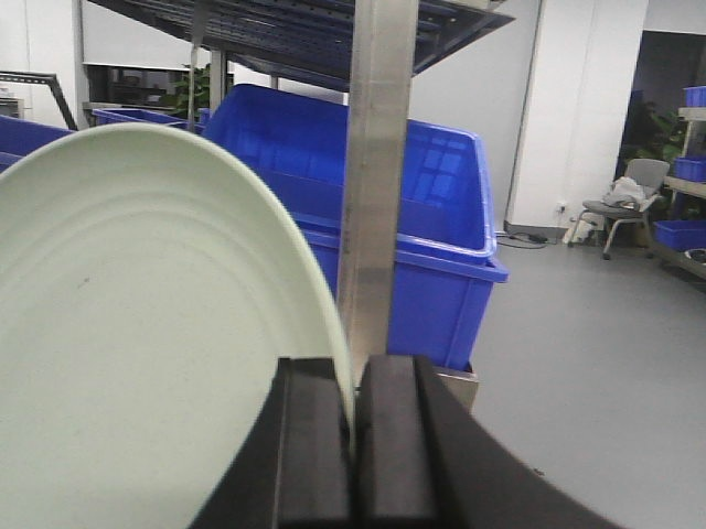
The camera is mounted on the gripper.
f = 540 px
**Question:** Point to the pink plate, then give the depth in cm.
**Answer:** not visible

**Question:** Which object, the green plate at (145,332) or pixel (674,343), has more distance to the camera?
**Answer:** pixel (674,343)

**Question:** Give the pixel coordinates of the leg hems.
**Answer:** not in view

